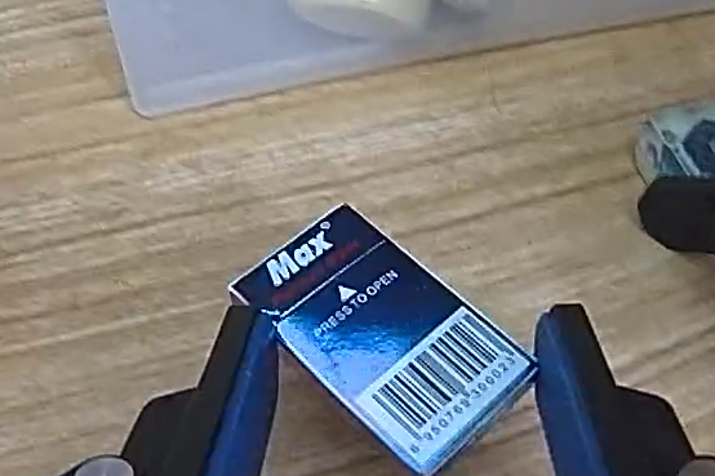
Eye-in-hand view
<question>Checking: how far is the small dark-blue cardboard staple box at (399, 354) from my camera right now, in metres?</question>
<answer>0.121 m</answer>
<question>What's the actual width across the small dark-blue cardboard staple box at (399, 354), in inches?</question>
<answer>1.0 in</answer>
